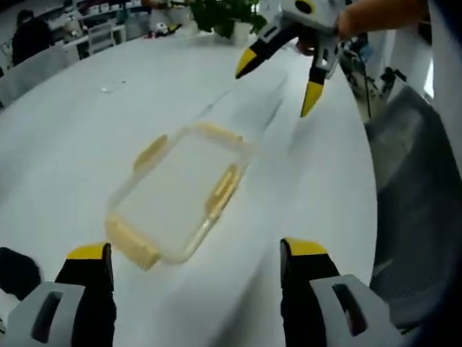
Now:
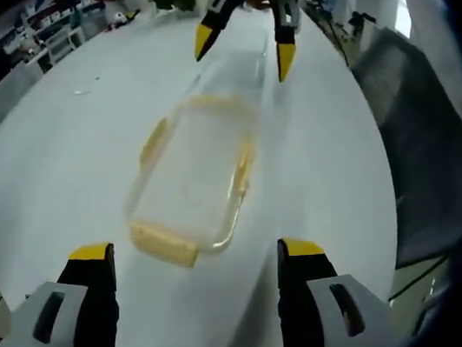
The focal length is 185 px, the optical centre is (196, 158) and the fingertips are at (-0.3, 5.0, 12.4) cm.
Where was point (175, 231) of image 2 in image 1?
[144, 234]
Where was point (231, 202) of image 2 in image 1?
[200, 224]
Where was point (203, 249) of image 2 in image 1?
[165, 256]
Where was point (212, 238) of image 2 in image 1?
[175, 250]
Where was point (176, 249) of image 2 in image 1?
[139, 249]
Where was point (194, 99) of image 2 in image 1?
[200, 124]
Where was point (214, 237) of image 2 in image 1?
[177, 250]
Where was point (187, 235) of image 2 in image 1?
[153, 240]
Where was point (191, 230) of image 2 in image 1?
[159, 238]
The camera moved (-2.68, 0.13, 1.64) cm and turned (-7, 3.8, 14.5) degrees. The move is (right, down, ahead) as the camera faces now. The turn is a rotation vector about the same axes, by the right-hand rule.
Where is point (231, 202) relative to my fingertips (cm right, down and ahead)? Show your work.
Match in image 1: (200, 224)
Lens distortion: small
With the camera's turn undone = (200, 224) rotated by (7, -3.8, -14.5) degrees = (201, 198)
Shift in x = 201 - 231 = -30 px
Pixels from centre = 201 - 196 = 5 px
Depth = (focal length * move right - pixels from centre * move ahead) / shift = (185 * (-2.68) - 5 * 1.64) / (-30) = (-495.8 - 8.2) / (-30) = -504 / (-30) = 16.8 cm
Right of the camera ≈ 3.3 cm
Down from the camera ≈ 4.1 cm
From the fingertips = (right, down, depth) - fingertips = (3.3, 4.1, 16.8) - (-0.3, 5.0, 12.4) = (3.6, -0.9, 4.4) cm
Between the fingers? no
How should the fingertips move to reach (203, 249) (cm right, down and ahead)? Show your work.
Match in image 1: (165, 256)
Lens distortion: too large to triangulate
Estimated depth ≈ 14.7 cm
Right of the camera ≈ 0.6 cm
Down from the camera ≈ 7.9 cm
From the fingertips = (right, down, depth) - fingertips = (0.6, 7.9, 14.7) - (-0.3, 5.0, 12.4) = (0.9, 2.9, 2.3) cm
Between the fingers? no
